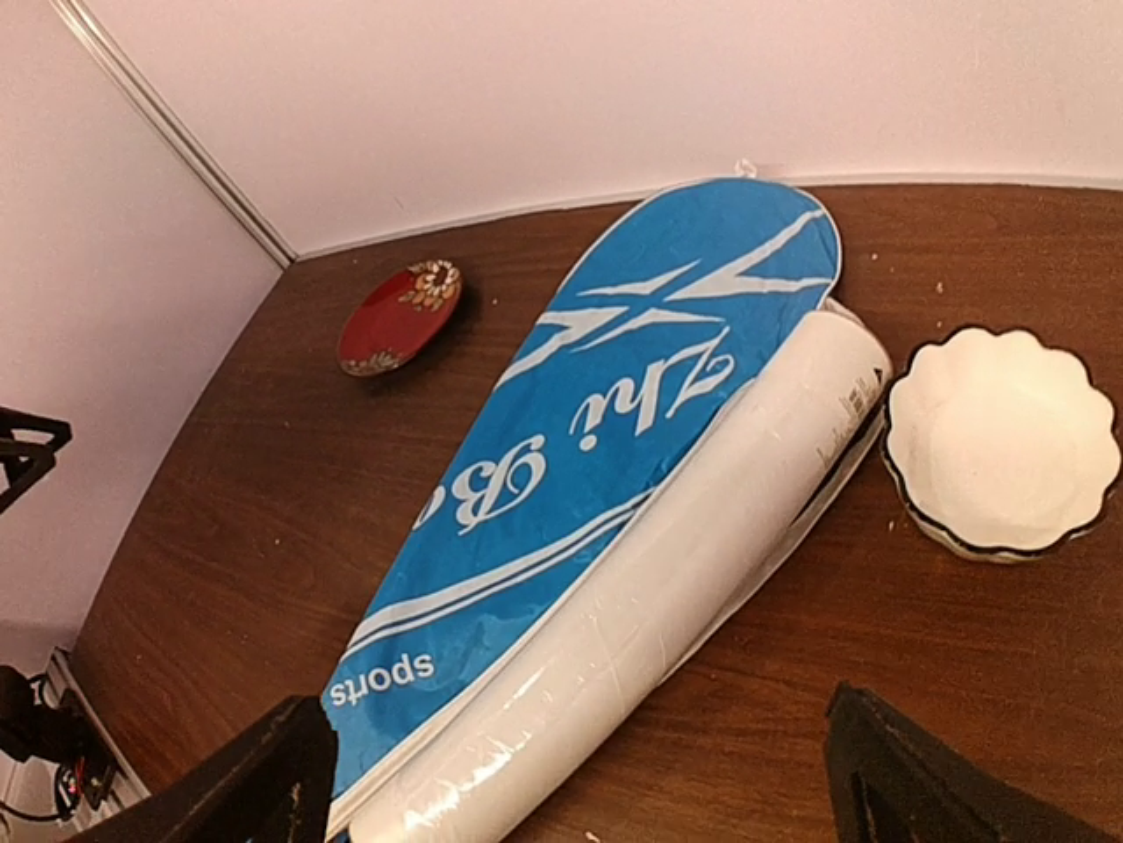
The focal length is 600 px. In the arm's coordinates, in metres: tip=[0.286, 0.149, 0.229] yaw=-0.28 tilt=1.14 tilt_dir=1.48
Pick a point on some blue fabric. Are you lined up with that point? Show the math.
Blue fabric: pixel (676, 308)
Spot straight below the gripper: (751, 786)
Error right in the image ≈ 0.003 m
Error up in the image ≈ 0.314 m
Image right, in the arm's axes = (cos(yaw), sin(yaw)) = (cos(-0.28), sin(-0.28)) = (0.961, -0.276)
Image up, in the arm's axes = (-sin(yaw), cos(yaw)) = (0.276, 0.961)
Move = error right × image right + error up × image up = 0.003 × (0.961, -0.276) + 0.314 × (0.276, 0.961) = (0.090, 0.301) m
New position = tip + move = (0.286, 0.149) + (0.090, 0.301) = (0.376, 0.450) m
Length of the move = √(0.090² + 0.301²) = 0.314 m
Lined up (within 0.02 m)? 0.314 ≥ 0.02, so no
